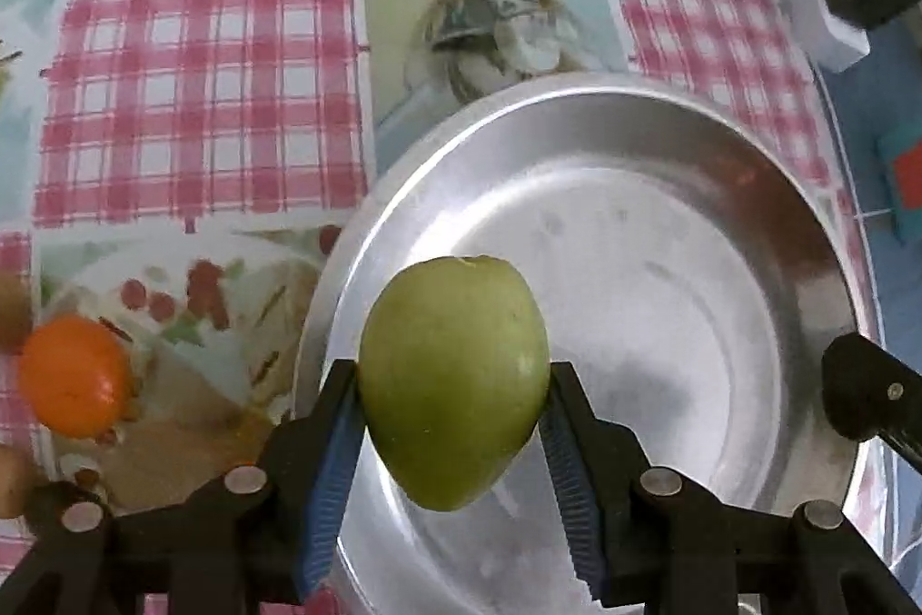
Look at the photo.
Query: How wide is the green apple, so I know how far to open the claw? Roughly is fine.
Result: approx. 4 centimeters
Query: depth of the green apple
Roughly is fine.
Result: approx. 9 centimeters
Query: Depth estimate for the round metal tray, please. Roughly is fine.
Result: approx. 21 centimeters
